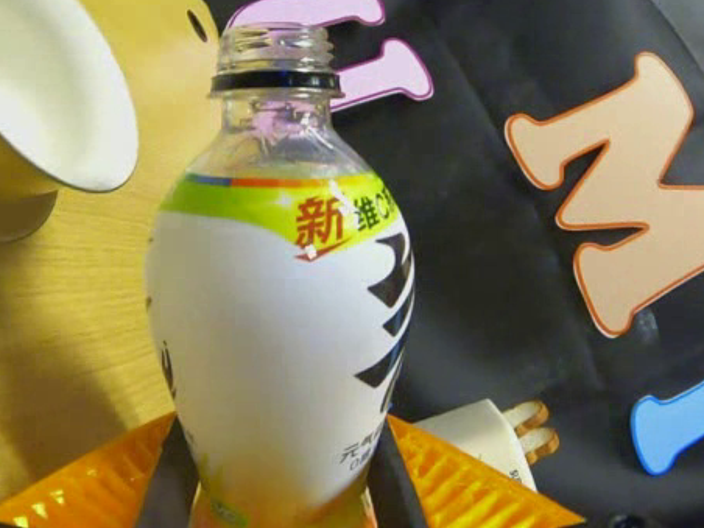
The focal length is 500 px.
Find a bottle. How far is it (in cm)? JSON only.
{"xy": [281, 264], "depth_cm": 8.6}
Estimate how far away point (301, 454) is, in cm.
9.7
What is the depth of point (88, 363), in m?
0.183
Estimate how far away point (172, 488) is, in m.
0.096
